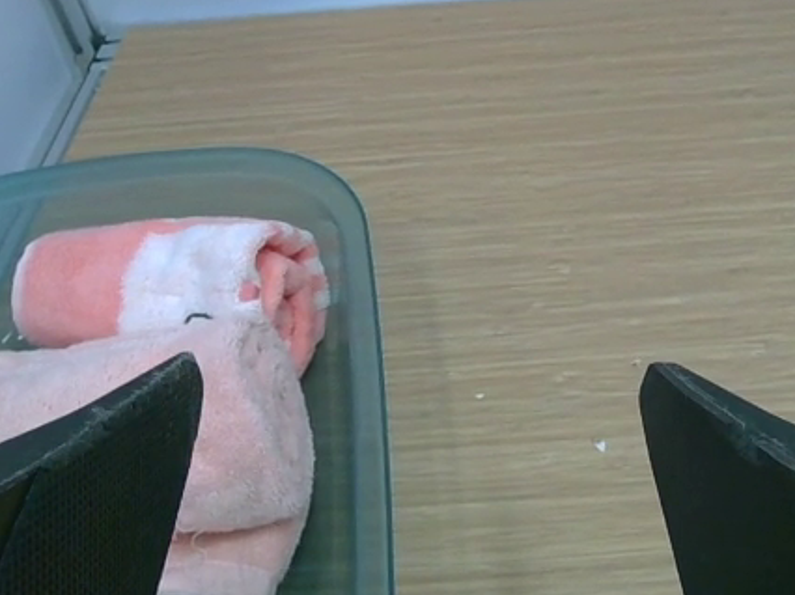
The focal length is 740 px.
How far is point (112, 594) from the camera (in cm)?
10.7
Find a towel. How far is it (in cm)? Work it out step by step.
Location: (94, 282)
Opposite edges: (16, 268), (326, 301)
Span in pixels = √((326 - 16)² + (301 - 268)²) = 312 px
Physical span ≈ 14.9 cm
Depth = focal length × physical span / span in pixels = 740 × 14.9 / 312 = 35.3 cm
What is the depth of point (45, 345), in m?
0.353
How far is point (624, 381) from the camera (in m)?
0.365
